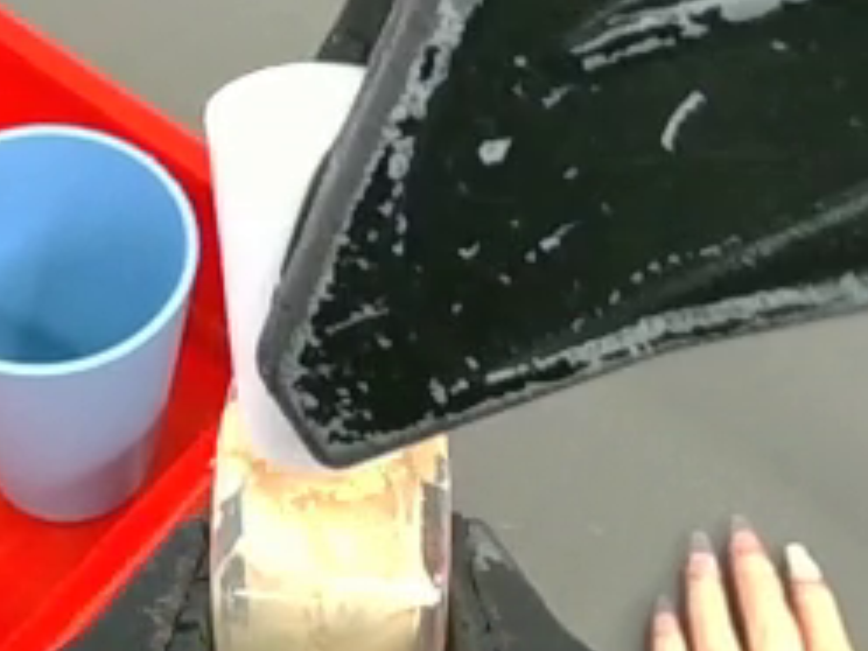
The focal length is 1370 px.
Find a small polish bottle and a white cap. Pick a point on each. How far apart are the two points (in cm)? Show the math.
Small polish bottle: at (327, 551), depth ≈ 11.3 cm
White cap: at (274, 120), depth ≈ 10.4 cm
Gap across the image ≈ 3.4 cm
Depth gap = 11.3 − 10.4 = 0.9 cm
Straight-line distance = √(gap across the image² + depth gap²) = √(3.4² + 0.9²) = 3.5 cm
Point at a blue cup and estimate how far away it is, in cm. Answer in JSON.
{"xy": [47, 243], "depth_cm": 45.2}
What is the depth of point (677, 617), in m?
0.492
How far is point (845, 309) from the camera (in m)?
0.096
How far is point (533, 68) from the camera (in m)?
0.090
